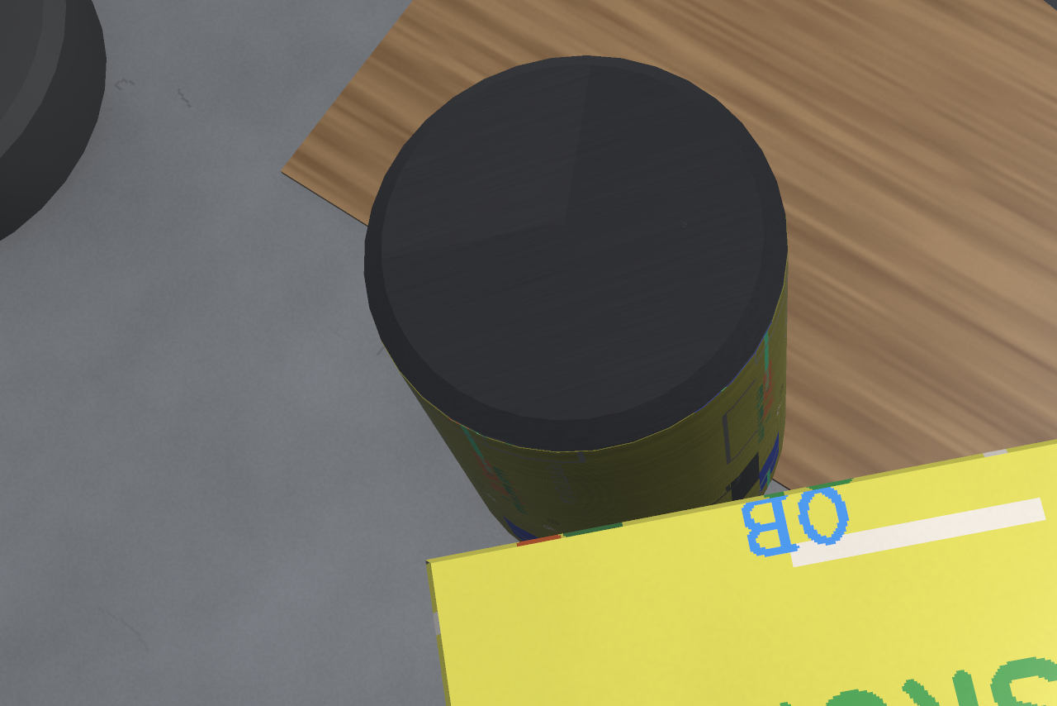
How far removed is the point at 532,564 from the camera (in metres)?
0.228

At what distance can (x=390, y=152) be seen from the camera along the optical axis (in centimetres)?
42.6

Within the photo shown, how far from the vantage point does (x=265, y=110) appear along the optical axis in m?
0.437

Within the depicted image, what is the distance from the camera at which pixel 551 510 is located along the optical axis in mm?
326

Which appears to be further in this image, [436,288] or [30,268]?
[30,268]

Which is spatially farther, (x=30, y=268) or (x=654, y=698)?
(x=30, y=268)

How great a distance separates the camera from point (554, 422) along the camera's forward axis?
0.281 meters

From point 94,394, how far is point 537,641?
222 millimetres

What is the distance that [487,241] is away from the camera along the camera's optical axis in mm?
293

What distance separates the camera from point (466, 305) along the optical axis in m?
0.290

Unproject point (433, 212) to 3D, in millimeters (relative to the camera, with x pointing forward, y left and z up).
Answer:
(297, 17, 24)

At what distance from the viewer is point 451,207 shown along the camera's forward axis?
296mm

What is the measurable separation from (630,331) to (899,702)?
8.9 centimetres

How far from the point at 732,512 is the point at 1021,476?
0.124 feet

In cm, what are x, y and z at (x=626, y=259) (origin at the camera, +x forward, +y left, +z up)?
(28.9, -1.7, 1.6)

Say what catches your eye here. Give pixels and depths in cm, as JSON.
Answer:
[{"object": "can", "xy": [588, 293], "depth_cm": 28.8}]

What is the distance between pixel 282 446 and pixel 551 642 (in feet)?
0.632

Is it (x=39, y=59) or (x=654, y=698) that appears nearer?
(x=654, y=698)
